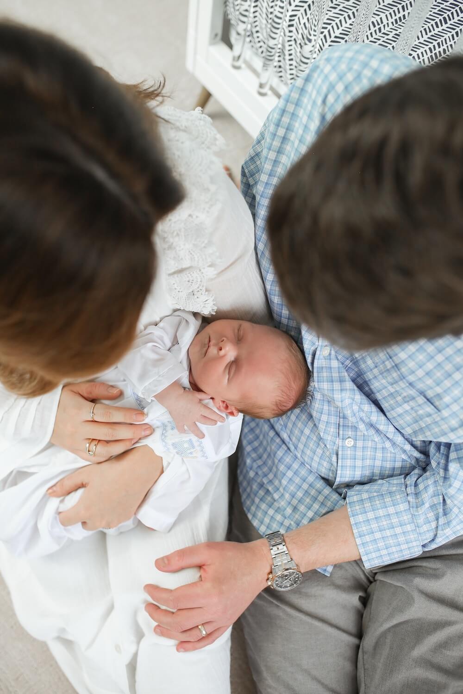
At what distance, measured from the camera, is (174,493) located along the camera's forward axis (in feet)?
3.33

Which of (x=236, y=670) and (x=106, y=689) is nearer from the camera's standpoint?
(x=106, y=689)

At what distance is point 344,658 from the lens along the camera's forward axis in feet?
3.32

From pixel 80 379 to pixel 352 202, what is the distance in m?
0.57

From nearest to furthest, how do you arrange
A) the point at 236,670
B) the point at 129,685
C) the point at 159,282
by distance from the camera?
the point at 159,282 < the point at 129,685 < the point at 236,670

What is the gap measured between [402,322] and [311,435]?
56 cm

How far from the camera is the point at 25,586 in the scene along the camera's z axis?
1024 mm

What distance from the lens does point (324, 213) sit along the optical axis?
54 cm

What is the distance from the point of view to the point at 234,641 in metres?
1.24

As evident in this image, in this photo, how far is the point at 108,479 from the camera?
3.14ft

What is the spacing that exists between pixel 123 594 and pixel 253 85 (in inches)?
57.2

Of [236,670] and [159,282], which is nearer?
[159,282]

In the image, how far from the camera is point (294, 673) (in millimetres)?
1002

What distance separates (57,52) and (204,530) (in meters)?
0.88

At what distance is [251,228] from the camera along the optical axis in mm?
863

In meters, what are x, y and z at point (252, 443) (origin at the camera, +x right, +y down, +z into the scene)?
(0.05, 0.23, 1.20)

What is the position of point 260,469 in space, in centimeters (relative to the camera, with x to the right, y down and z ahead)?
(7, 28, 117)

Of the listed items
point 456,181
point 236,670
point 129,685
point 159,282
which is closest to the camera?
point 456,181

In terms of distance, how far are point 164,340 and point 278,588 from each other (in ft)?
1.80

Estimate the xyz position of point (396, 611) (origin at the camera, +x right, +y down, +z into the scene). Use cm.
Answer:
(32, 52, 98)

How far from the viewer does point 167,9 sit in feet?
6.71

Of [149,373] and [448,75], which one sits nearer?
[448,75]

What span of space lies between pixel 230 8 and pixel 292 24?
280mm
